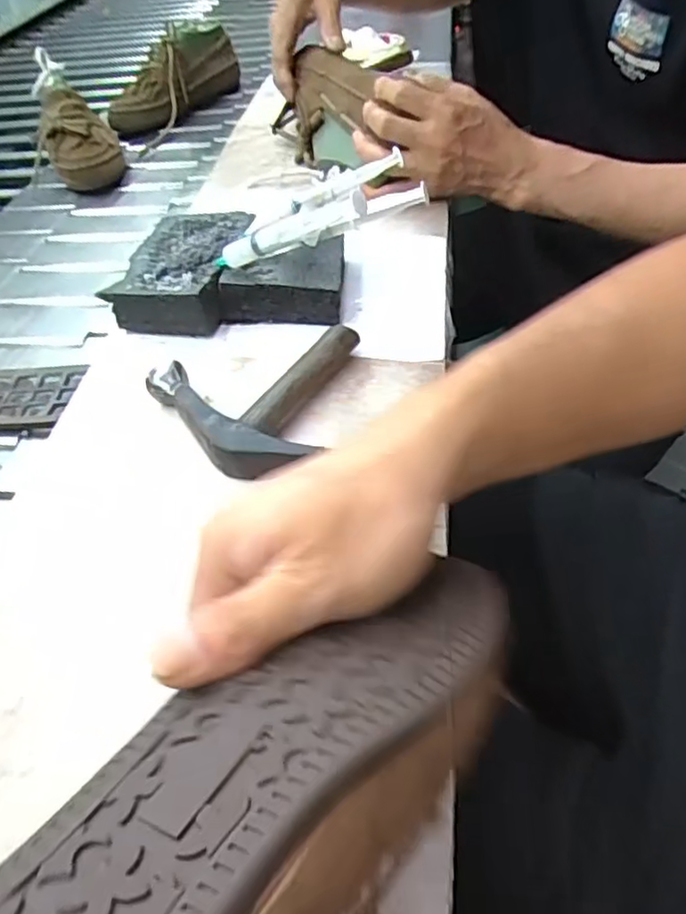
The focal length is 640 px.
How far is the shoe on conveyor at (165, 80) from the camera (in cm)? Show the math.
Edge pixels: (107, 122), (230, 38)
Actual size ≈ 22.3 cm
Size in pixels = √((230 − 107)² + (122 − 38)²) = 149 px
Depth = focal length × actual size / size in pixels = 640 × 22.3 / 149 = 95.8 cm
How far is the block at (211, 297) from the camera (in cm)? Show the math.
Edge pixels: (96, 294), (341, 294)
Actual size ≈ 19.0 cm
Size in pixels = 341 − 96 = 245 px
Depth = focal length × actual size / size in pixels = 640 × 19.0 / 245 = 49.6 cm
